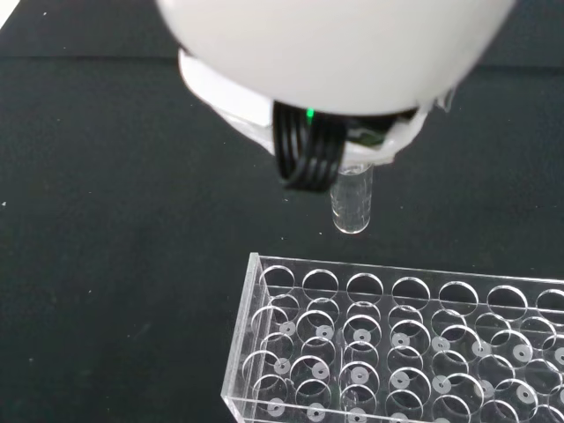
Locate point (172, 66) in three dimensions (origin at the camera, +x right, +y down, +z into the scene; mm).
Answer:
(-106, -138, 512)

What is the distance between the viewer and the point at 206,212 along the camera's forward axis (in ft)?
1.355

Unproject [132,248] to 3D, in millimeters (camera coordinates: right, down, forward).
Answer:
(-113, 27, 400)

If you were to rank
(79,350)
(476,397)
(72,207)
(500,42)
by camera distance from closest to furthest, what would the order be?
(476,397)
(79,350)
(72,207)
(500,42)

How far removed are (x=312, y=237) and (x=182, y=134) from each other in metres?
0.153

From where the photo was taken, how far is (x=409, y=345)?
0.338m

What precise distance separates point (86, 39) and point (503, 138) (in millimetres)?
406

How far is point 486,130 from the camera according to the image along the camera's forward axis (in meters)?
0.437

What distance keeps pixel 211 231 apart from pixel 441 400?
195 millimetres

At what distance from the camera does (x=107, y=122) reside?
1.564 feet

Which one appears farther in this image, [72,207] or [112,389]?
[72,207]

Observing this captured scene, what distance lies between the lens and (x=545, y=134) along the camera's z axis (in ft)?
1.411

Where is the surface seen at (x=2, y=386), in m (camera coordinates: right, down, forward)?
(-0.181, 0.112, 0.348)

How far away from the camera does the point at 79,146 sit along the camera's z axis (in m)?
0.463

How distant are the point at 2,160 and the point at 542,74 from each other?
46.7cm

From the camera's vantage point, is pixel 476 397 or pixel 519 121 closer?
pixel 476 397

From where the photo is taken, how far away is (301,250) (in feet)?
1.270

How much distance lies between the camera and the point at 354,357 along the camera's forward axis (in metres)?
0.336

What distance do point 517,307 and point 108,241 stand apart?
0.949 feet

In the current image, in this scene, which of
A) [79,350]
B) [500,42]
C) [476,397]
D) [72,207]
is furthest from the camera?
[500,42]

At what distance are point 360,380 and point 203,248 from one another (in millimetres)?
147

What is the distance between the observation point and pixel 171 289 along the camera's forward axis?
378mm

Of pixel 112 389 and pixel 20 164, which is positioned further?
pixel 20 164
